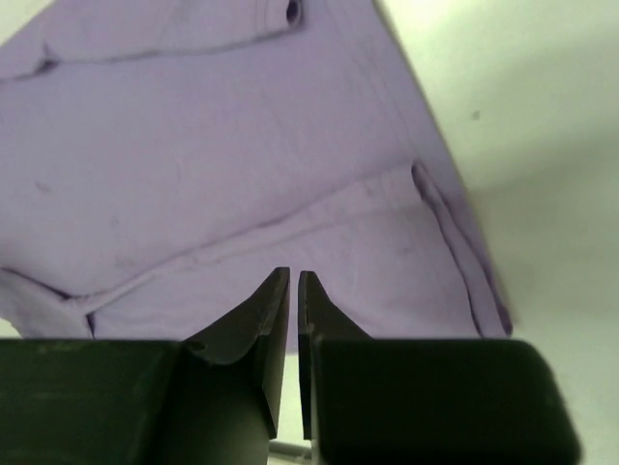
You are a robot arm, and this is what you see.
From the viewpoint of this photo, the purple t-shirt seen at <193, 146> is 26 cm away.
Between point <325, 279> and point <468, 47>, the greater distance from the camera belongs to point <325, 279>.
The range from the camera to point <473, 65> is 17 cm.
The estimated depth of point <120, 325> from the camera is 45 cm.
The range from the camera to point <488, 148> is 19 cm.
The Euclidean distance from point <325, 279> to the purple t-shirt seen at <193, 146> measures 13 cm.
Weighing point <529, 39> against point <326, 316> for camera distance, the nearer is point <326, 316>.
